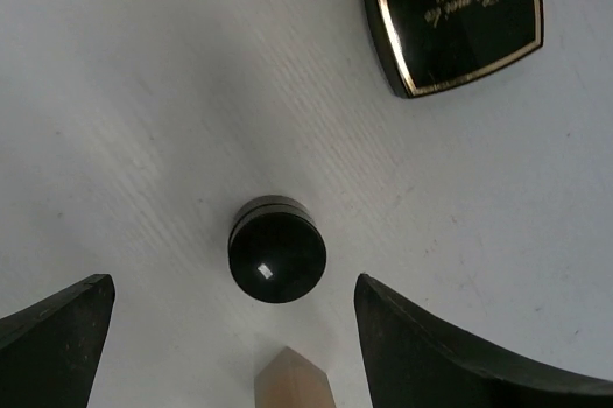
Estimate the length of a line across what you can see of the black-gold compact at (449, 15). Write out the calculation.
Actual size ≈ 7.0 cm
Endpoints: (370, 27), (541, 2)
Size in pixels = √((541 − 370)² + (27 − 2)²) = 173 px
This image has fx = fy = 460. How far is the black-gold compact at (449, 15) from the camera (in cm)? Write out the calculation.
Depth = focal length × actual size / size in pixels = 460 × 7.0 / 173 = 18.6 cm
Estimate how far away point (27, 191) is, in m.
0.228
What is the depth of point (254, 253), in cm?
20.5
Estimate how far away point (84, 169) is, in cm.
22.6
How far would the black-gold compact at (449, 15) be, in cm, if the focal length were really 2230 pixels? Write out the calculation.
Depth = focal length × actual size / size in pixels = 2230 × 7.0 / 173 = 90.2 cm
